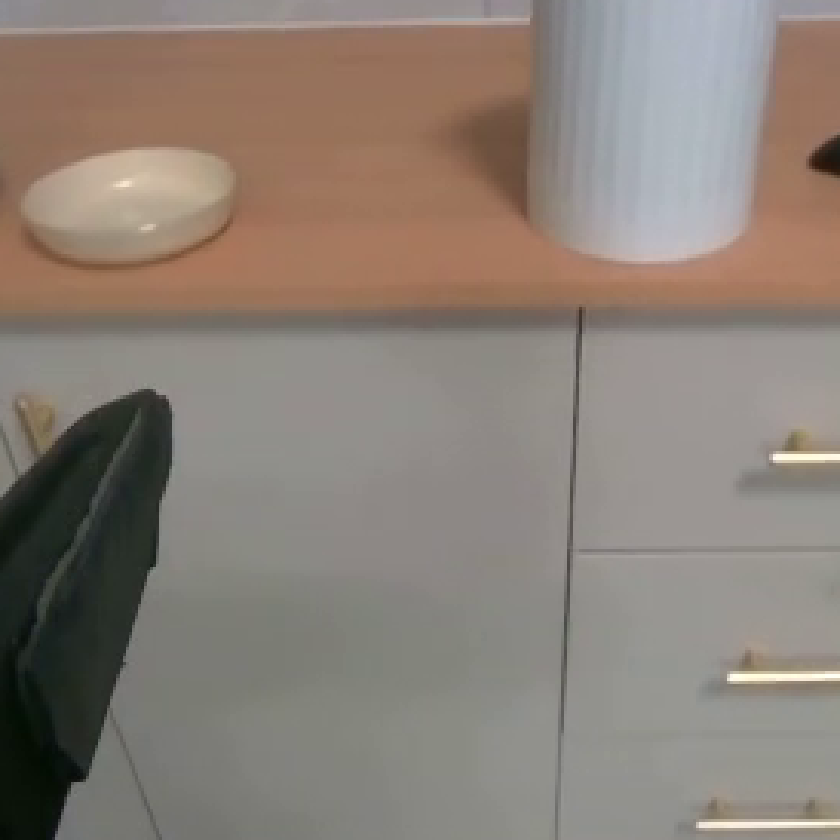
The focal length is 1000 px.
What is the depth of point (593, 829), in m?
0.921
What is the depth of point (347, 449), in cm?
65.1
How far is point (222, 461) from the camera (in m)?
0.659
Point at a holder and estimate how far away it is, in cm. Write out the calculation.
Pixel: (657, 65)
Endpoints: (534, 73), (770, 80)
Size in pixels = √((770 − 534)² + (80 − 73)²) = 236 px
Physical size ≈ 12.8 cm
Depth = focal length × physical size ÷ size in pixels = 1000 × 12.8 ÷ 236 = 54.2 cm
